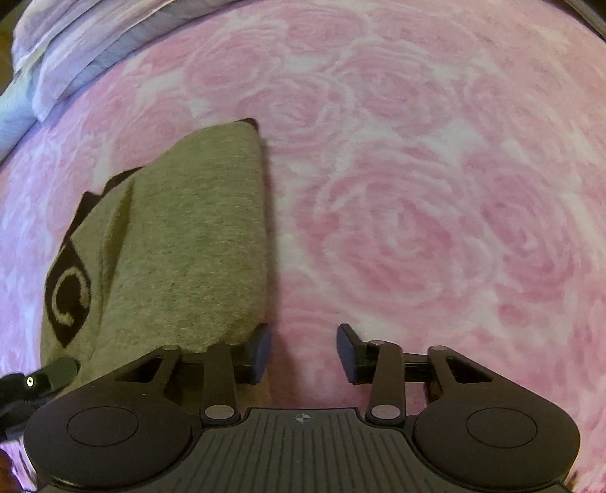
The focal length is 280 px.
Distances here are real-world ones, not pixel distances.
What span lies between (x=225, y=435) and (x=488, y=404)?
0.06 m

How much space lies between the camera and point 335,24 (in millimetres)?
275

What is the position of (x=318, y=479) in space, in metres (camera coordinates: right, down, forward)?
(0.002, 0.037, 0.039)

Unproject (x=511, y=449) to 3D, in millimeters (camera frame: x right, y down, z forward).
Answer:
(43, 38, 37)

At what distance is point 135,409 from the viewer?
5.0 centimetres

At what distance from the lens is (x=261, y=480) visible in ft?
0.12

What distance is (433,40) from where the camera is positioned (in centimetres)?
25.4

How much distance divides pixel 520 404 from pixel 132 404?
0.312ft

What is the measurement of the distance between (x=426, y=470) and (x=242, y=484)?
0.108ft

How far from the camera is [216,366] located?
0.255ft

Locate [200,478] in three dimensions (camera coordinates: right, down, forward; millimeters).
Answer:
(-18, 37, 36)

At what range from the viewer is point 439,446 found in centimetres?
4.3

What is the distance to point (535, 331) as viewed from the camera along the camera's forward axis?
0.17m

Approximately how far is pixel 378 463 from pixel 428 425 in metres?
0.02

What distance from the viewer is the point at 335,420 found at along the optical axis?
0.06 metres

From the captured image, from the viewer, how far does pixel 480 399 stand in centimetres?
5.4
